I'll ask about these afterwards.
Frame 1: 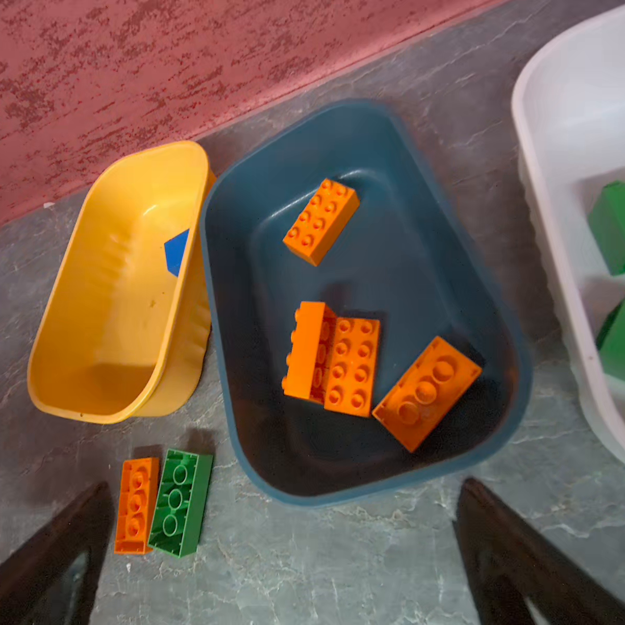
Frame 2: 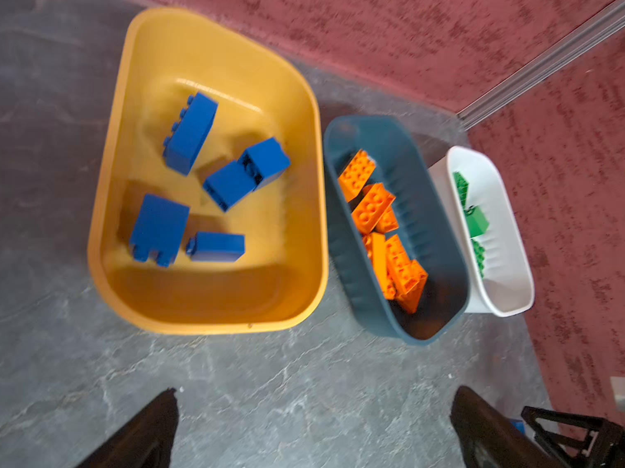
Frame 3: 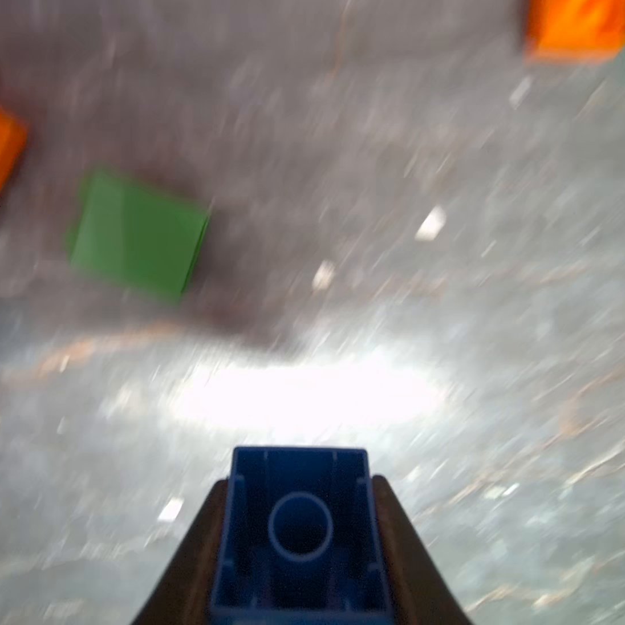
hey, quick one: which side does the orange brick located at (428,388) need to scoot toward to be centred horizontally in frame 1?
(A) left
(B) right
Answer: (A) left
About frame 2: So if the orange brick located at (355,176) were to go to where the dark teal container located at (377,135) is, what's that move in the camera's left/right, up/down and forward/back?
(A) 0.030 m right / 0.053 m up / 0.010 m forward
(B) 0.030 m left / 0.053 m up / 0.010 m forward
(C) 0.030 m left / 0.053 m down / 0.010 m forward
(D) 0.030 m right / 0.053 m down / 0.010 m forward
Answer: (A) 0.030 m right / 0.053 m up / 0.010 m forward
